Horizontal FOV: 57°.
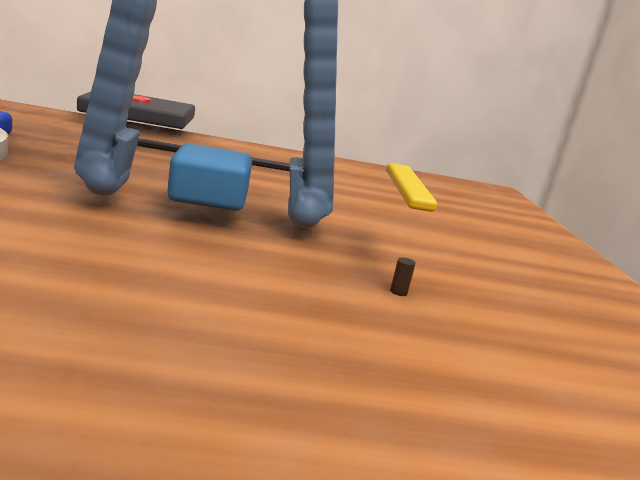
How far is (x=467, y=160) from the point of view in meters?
2.51

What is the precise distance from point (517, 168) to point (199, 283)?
240.7 centimetres

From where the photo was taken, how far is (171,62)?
90.91 inches

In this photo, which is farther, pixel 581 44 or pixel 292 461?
pixel 581 44

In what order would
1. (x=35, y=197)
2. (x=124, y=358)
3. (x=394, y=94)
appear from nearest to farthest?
(x=124, y=358)
(x=35, y=197)
(x=394, y=94)

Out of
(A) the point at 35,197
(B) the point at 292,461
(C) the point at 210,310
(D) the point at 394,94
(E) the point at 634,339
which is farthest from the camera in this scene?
(D) the point at 394,94

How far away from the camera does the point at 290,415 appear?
24.1 centimetres

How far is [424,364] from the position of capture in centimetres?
29.8

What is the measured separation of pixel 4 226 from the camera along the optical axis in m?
0.36

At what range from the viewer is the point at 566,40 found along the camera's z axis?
2.35m

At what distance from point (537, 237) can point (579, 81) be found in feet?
7.05

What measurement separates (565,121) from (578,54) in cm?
27.0

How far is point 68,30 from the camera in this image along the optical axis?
2.25 metres

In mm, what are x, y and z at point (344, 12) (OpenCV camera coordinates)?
(95, -885, 2273)

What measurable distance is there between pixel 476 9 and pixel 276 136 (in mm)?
936

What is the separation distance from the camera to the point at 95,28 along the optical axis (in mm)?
2251

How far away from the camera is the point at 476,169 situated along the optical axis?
8.287 ft

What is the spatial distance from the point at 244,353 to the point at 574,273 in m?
0.32

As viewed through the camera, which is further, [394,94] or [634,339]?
[394,94]

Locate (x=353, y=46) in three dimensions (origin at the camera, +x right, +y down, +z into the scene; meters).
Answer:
(0.133, -0.768, 2.320)

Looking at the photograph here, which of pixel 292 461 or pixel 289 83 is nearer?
pixel 292 461

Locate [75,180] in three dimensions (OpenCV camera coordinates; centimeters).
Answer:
(-19.4, -4.7, 46.4)

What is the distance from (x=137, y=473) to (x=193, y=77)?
90.54 inches
